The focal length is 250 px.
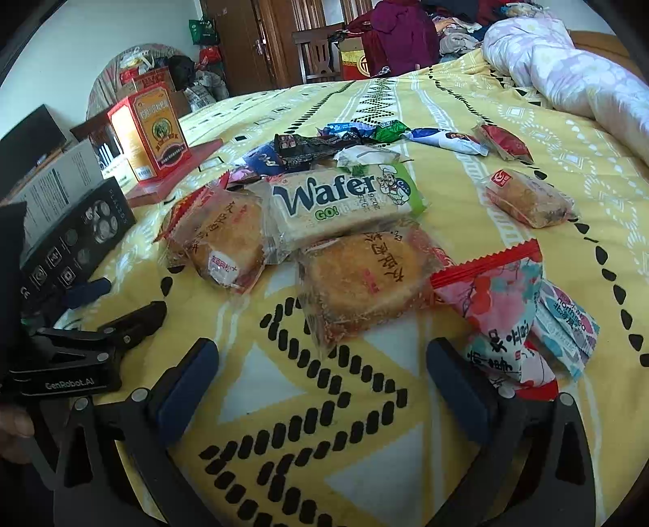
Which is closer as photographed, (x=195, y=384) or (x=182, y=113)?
(x=195, y=384)

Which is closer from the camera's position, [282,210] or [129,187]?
[282,210]

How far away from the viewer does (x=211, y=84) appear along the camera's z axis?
1.701 m

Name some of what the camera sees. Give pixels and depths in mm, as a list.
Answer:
- round pastry packet (360, 279): 99 mm

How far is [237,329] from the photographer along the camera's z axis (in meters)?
0.112

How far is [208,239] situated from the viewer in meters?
0.130

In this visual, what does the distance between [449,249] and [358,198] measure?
59mm

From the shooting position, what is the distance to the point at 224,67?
1813 millimetres

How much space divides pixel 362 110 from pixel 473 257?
0.396m

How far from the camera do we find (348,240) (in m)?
0.115

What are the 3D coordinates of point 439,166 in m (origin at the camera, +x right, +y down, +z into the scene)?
(0.109, -0.098, 0.201)

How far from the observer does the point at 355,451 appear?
0.069 metres

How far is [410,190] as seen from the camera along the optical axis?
0.132 metres

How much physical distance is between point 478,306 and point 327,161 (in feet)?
0.585

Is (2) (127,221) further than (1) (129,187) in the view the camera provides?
No

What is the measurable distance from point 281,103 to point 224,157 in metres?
0.370

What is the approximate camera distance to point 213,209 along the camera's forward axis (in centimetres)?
14.3

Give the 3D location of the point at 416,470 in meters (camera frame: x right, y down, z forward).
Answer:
(0.032, 0.069, 0.060)
